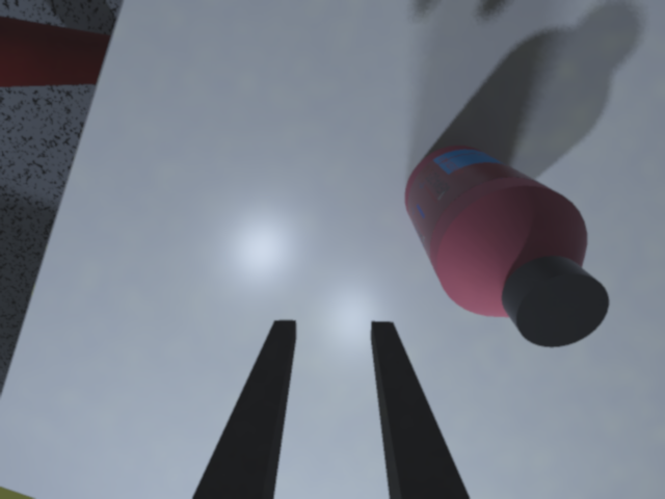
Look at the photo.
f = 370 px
What's the depth of point (418, 259) in this frame? Round it. -> 27 cm
Distance of the bottle seen at (505, 245) from the lens? Round it. -> 14 cm
Determine the distance from the bottle seen at (505, 245) to point (114, 389). Round it. -> 36 cm
How far from the camera would you say point (452, 69) is? Round it. -> 22 cm
What distance is point (205, 400) from the camera at? Round it. -> 34 cm
